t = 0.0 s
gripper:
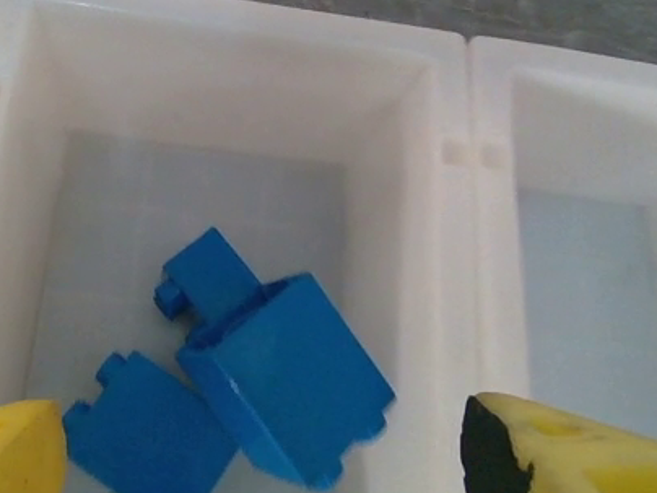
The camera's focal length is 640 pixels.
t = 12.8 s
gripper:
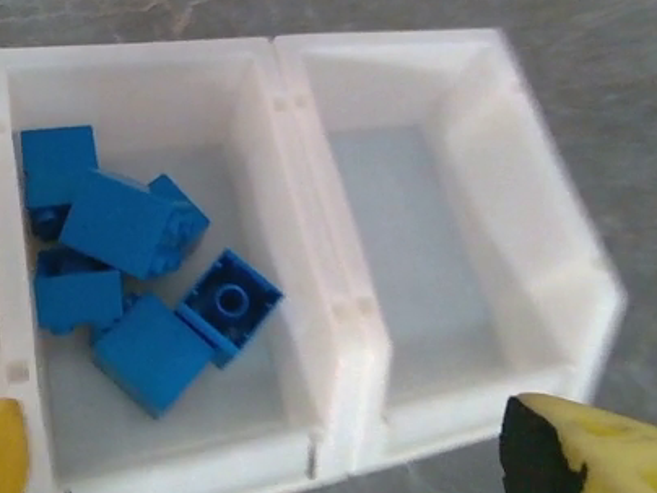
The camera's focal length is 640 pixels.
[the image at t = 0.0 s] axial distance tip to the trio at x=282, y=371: 4 cm.
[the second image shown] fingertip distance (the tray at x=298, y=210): 16 cm.
